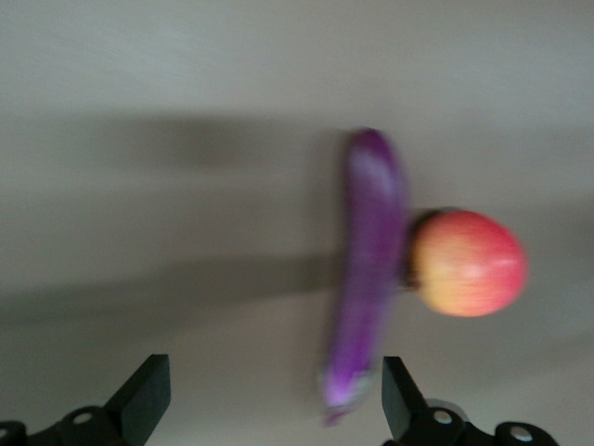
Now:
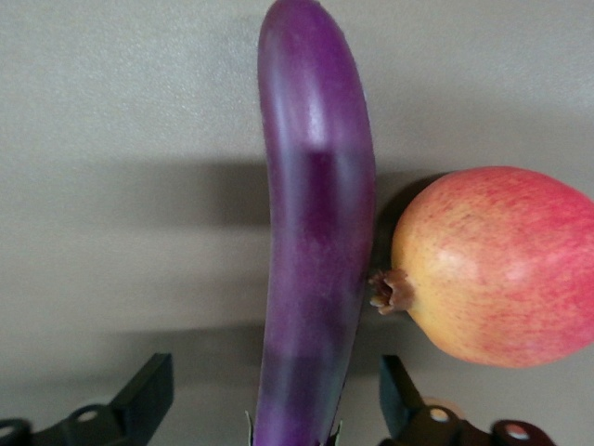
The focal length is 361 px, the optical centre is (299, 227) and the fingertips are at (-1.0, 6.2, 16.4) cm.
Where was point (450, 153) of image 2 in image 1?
[437, 200]
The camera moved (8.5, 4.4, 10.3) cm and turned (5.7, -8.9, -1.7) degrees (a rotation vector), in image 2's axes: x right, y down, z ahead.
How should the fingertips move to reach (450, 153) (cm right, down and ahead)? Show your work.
In image 1: (437, 200)
Lens distortion: small
With the camera's turn undone = (437, 200) rotated by (-5.7, 8.9, 1.7) degrees = (506, 241)
Disparity in y = 241 - 153 = 88 px
Pixels from centre = 241 - 227 = 14 px
Depth = (focal length * move down - pixels from centre * move ahead) / disparity = (361 * 4.4 - 14 * 10.3) / 88 = (1588.4 - 144.2) / 88 = 1444.2 / 88 = 16.4 cm
Right of the camera = (x - centre x) * depth / focal length = (450 - 299) * 16.4 / 361 = 6.9 cm
Down from the camera = (y - centre y) * depth / focal length = (153 - 227) * 16.4 / 361 = -3.4 cm
From the fingertips = (right, down, depth) - fingertips = (6.9, -3.4, 16.4) - (-1.0, 6.2, 16.4) = (7.9, -9.6, 0.0) cm
Between the fingers? no
